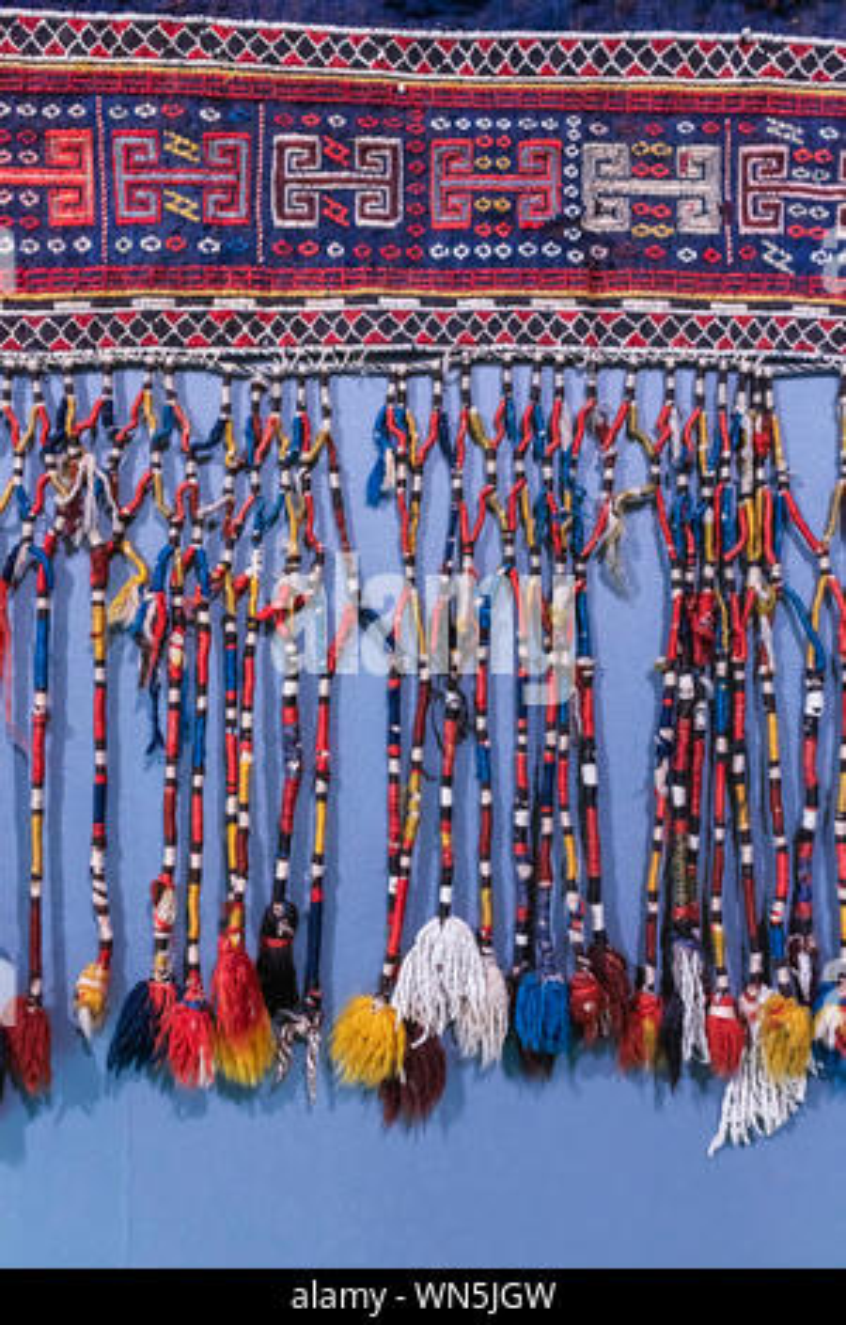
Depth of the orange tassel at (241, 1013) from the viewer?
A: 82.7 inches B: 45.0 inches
B

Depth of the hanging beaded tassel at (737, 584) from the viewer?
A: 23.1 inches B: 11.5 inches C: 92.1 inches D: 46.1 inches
D

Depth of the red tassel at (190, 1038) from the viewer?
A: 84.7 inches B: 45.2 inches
B

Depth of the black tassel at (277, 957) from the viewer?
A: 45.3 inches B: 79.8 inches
A

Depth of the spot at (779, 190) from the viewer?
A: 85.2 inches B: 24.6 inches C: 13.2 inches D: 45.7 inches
D

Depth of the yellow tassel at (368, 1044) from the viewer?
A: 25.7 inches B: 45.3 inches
B

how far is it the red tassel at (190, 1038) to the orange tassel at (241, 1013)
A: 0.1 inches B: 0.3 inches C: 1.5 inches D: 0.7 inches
C

